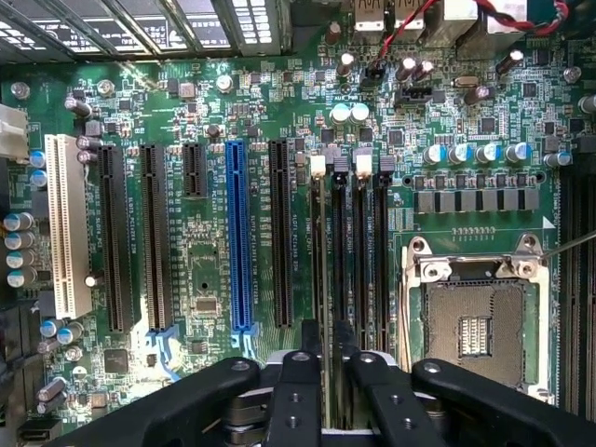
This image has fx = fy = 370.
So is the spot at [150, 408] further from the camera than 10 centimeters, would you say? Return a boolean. False
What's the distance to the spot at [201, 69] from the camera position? 17.7 centimeters
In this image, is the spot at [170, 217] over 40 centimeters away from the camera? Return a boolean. False
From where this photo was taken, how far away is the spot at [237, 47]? 16.7 centimeters
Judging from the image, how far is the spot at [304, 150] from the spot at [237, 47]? 5.6 centimeters
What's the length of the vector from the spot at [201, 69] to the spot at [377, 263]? 12.7 centimeters
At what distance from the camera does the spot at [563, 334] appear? 18.4 centimeters
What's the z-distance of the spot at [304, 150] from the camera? 17.9 centimeters
